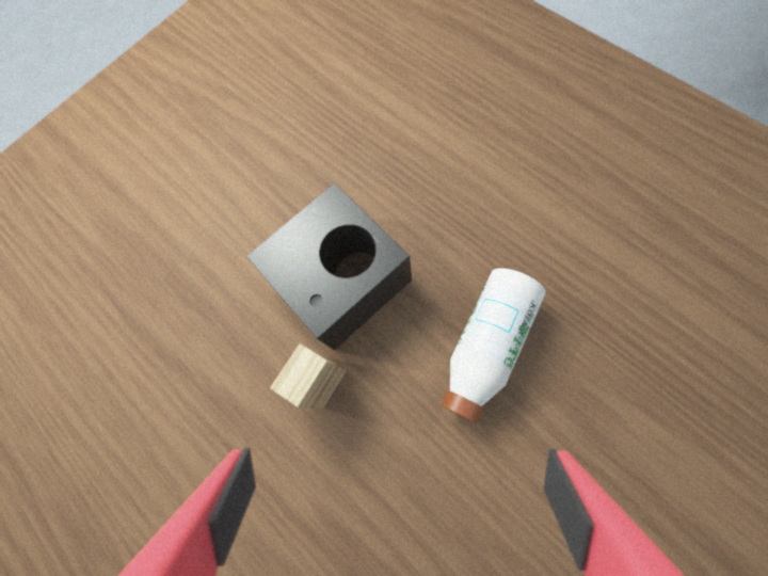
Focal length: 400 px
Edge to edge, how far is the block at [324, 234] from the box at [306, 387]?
Approximately 0.4 inches.
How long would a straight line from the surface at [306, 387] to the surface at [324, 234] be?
Approximately 4.8 inches.
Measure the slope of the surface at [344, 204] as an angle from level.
Approximately 0 degrees.
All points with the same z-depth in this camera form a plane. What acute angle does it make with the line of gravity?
Approximately 72 degrees.
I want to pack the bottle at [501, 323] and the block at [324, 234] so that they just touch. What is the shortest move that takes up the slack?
Approximately 2.4 inches.
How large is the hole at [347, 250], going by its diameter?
Approximately 1.8 inches.
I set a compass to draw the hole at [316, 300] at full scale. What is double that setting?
Approximately 0.4 inches.
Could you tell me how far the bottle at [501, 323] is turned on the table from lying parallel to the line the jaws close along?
Approximately 62 degrees.
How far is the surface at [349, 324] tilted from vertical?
Approximately 0 degrees.
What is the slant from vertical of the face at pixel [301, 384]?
Approximately 90 degrees.
